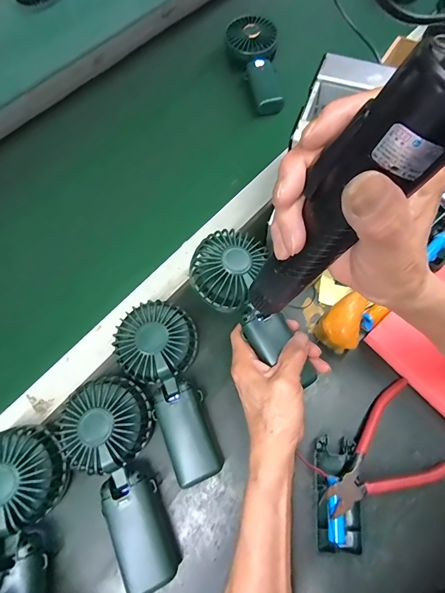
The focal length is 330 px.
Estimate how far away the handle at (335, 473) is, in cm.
31.0
